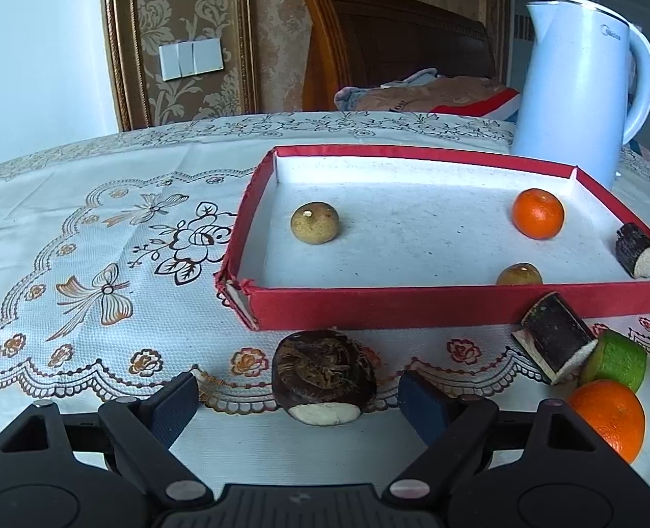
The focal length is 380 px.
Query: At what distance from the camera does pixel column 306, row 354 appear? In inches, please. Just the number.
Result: 5.9
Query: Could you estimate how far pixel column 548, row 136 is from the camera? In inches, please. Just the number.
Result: 14.7
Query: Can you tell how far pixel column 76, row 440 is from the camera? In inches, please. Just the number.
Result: 3.0
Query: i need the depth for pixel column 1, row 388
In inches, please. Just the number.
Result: 5.6
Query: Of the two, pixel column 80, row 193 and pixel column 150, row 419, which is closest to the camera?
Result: pixel column 150, row 419
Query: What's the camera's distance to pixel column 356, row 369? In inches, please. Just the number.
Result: 5.8
